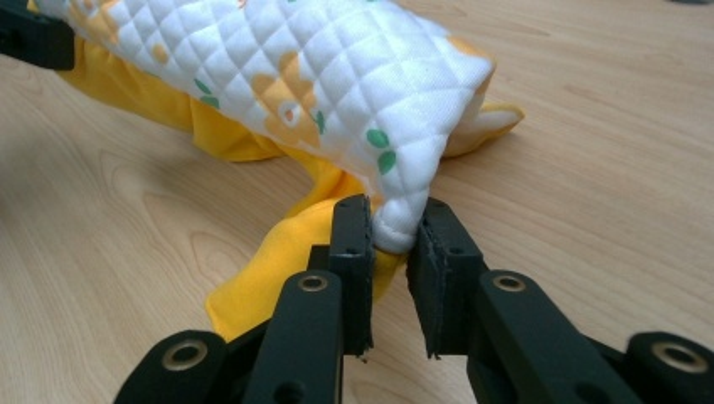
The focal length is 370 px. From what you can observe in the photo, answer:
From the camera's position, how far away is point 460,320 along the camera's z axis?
77mm

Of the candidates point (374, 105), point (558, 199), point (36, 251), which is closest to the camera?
point (374, 105)

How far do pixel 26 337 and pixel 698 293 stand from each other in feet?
1.03

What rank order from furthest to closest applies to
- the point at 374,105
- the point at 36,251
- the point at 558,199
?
1. the point at 36,251
2. the point at 558,199
3. the point at 374,105

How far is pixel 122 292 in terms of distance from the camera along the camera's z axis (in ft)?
0.64

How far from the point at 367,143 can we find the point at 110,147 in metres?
0.27

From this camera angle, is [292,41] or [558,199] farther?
[558,199]

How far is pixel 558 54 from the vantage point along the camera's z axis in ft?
0.85

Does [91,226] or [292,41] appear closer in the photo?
[292,41]

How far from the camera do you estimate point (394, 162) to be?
8.3 centimetres

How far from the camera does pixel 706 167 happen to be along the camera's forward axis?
7.37 inches

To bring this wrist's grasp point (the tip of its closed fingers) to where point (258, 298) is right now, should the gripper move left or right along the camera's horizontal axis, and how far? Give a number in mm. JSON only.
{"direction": "left", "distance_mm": 37}

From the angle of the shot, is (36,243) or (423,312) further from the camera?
(36,243)

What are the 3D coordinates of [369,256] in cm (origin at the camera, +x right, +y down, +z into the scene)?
(0.3, 1.2, 7.7)

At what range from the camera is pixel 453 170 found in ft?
0.69

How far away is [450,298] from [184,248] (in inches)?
6.91

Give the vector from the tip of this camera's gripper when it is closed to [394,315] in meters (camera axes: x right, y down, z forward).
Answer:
(0.009, 0.045, 0.053)

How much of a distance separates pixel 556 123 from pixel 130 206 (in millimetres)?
271

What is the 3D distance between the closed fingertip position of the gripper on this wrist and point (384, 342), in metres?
0.07

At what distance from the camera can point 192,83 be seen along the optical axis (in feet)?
0.36

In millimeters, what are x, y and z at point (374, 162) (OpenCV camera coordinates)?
(4, -9, 87)

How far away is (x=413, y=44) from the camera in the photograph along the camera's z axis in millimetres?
83

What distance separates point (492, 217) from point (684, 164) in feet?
0.35

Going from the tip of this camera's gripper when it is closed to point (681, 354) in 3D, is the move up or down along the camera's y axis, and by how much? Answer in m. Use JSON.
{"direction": "down", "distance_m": 0.017}

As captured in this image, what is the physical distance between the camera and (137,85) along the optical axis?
0.19 m

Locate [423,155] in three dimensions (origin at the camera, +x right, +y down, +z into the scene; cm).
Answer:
(1.5, -1.0, 8.1)
